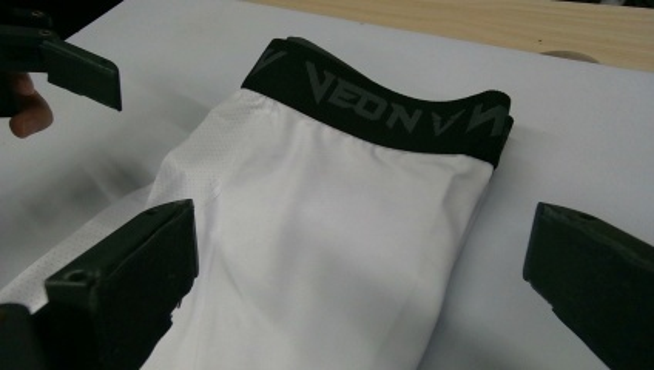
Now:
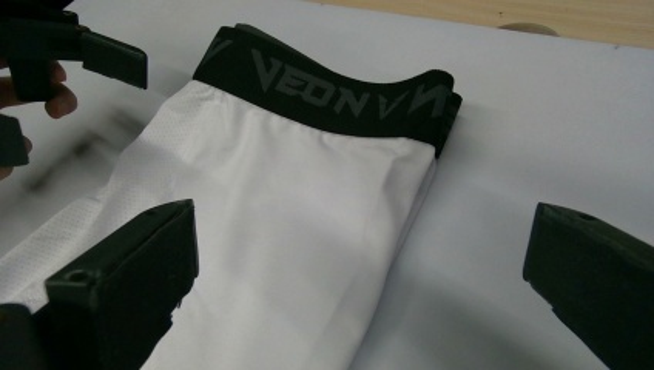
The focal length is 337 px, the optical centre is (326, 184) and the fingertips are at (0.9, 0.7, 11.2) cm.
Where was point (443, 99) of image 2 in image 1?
[502, 119]
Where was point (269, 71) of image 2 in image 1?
[322, 84]
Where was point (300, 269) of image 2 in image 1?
[353, 280]
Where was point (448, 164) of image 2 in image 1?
[500, 184]
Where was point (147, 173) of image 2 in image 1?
[192, 177]
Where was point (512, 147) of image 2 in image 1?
[566, 170]
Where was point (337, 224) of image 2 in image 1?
[390, 237]
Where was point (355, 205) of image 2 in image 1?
[408, 220]
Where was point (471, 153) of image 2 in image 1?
[523, 174]
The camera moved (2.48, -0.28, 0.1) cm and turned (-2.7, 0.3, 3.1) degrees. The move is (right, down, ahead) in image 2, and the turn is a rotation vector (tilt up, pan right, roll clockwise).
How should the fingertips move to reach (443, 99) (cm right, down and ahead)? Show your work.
In image 1: (502, 119)
Lens distortion: small
Corrected for the turn = (502, 119) rotated by (2.7, -0.3, -3.1) degrees = (497, 93)
Parallax in x = 497 - 443 = 54 px
Pixels from centre = 497 - 326 = 171 px
Depth = (focal length * move right - pixels from centre * move ahead) / parallax = (337 * 2.48 - 171 * 0.1) / 54 = (835.76 - 17.1) / 54 = 818.66 / 54 = 15.2 cm
Right of the camera = (x - centre x) * depth / focal length = (443 - 326) * 15.2 / 337 = 5.3 cm
Down from the camera = (y - centre y) * depth / focal length = (99 - 184) * 15.2 / 337 = -3.8 cm
From the fingertips = (right, down, depth) - fingertips = (5.3, -3.8, 15.2) - (0.9, 0.7, 11.2) = (4.4, -4.5, 4.0) cm
Would the fingertips close on that exact spot? no
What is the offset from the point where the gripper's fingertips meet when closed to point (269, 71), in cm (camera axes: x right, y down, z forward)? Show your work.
In image 1: (322, 84)
Lens distortion: small
Corrected for the turn = (322, 84) rotated by (2.7, -0.3, -3.1) degrees = (314, 67)
Parallax in x = 314 - 269 = 45 px
Pixels from centre = 314 - 326 = -12 px
Depth = (focal length * move right - pixels from centre * move ahead) / parallax = (337 * 2.48 - (-12) * 0.1) / 45 = (835.76 - (-1.2)) / 45 = 836.96 / 45 = 18.6 cm
Right of the camera = (x - centre x) * depth / focal length = (269 - 326) * 18.6 / 337 = -3.1 cm
Down from the camera = (y - centre y) * depth / focal length = (71 - 184) * 18.6 / 337 = -6.2 cm
From the fingertips = (right, down, depth) - fingertips = (-3.1, -6.2, 18.6) - (0.9, 0.7, 11.2) = (-4.0, -6.9, 7.4) cm
Would the fingertips close on that exact spot? no
